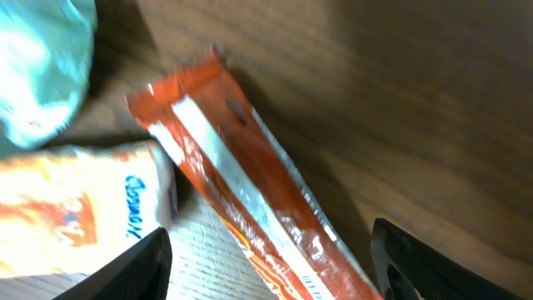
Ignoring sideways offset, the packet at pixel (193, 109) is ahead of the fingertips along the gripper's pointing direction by 0.042m.
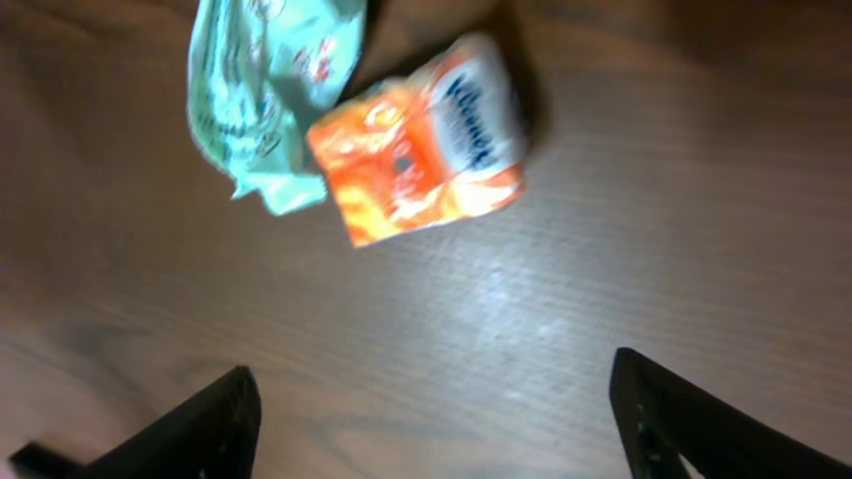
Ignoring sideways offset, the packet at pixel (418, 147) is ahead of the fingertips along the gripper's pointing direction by 0.070m.
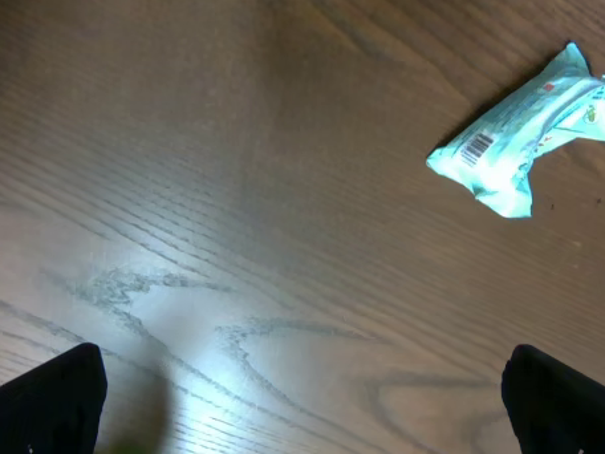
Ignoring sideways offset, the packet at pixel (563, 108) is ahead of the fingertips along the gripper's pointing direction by 0.194m.
